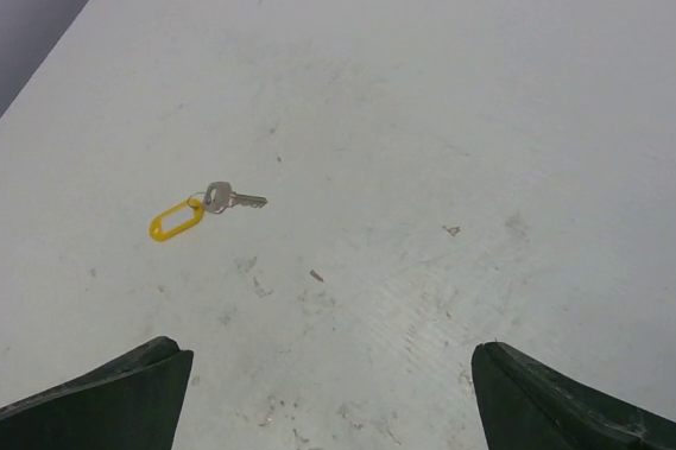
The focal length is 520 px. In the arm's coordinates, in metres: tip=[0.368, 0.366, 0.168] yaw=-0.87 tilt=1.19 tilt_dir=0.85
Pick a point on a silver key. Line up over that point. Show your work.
Silver key: at (221, 198)
Spot straight below the gripper: (431, 393)
Error right in the picture ≈ -0.150 m
Error up in the picture ≈ 0.148 m
Picture right, in the arm's axes = (cos(yaw), sin(yaw)) = (cos(-0.87), sin(-0.87)) = (0.645, -0.764)
Picture up, in the arm's axes = (-sin(yaw), cos(yaw)) = (0.764, 0.645)
Move = error right × picture right + error up × picture up = -0.150 × (0.645, -0.764) + 0.148 × (0.764, 0.645) = (0.016, 0.210) m
New position = tip + move = (0.368, 0.366) + (0.016, 0.210) = (0.384, 0.576) m
Distance to move = √(0.016² + 0.210²) = 0.211 m
Lined up already (within 0.02 m)? 0.211 ≥ 0.02, so no
